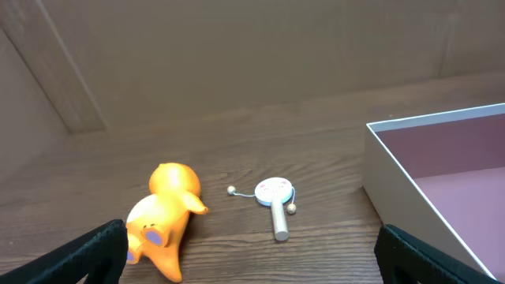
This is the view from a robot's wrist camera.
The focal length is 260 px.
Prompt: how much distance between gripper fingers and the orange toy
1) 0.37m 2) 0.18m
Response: 2

